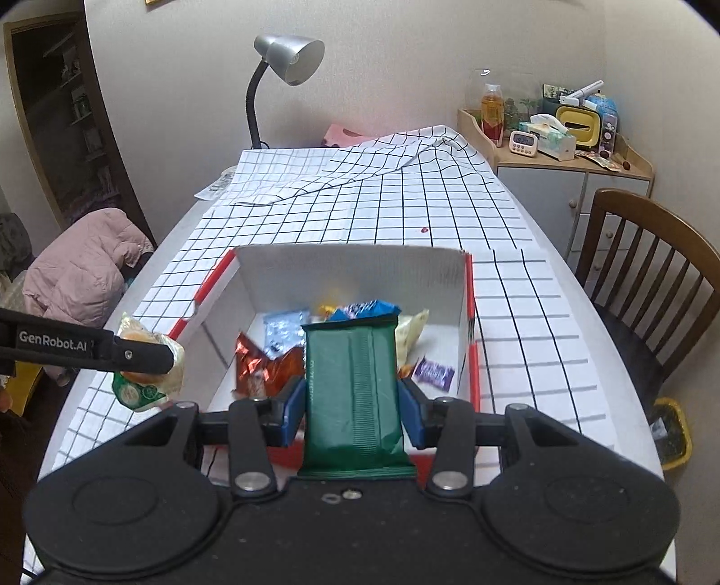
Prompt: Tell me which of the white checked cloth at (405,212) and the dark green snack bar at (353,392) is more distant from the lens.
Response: white checked cloth

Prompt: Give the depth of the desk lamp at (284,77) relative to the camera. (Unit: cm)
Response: 65.8

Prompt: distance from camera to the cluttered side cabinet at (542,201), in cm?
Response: 79.2

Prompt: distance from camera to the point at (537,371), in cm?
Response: 33.7

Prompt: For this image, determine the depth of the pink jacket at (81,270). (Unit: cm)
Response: 80.6

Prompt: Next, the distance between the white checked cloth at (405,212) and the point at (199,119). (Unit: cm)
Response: 85.7

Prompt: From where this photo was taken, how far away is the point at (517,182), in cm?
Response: 76.1

